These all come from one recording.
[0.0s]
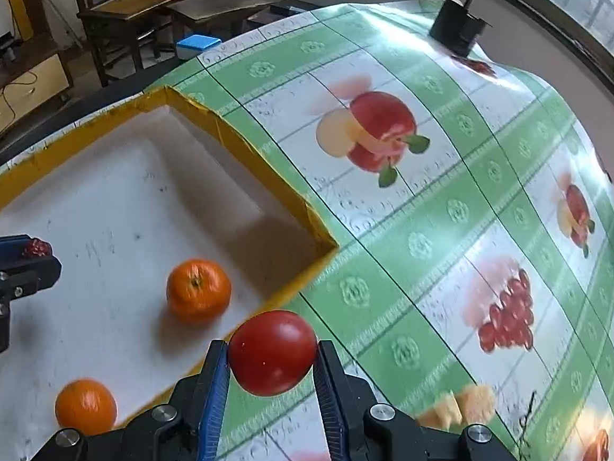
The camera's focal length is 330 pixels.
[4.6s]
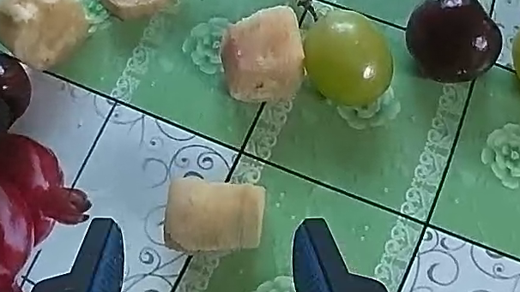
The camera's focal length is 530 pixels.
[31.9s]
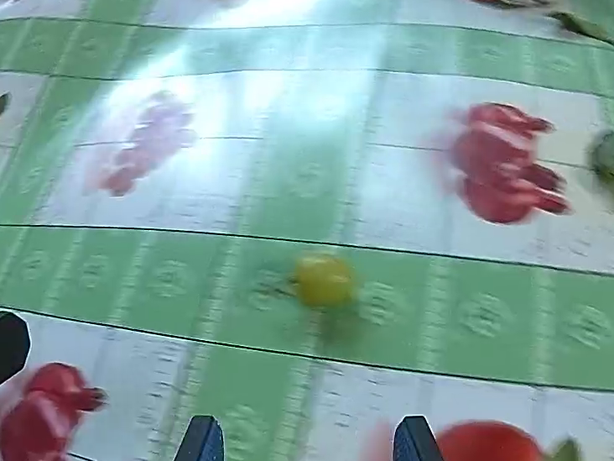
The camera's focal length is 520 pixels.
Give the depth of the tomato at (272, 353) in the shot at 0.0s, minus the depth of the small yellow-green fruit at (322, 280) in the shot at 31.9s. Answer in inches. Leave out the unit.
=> -4.6
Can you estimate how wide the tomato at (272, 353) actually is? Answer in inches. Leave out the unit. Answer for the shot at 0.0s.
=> 1.3
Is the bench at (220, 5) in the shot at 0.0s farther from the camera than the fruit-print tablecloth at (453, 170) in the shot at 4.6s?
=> Yes
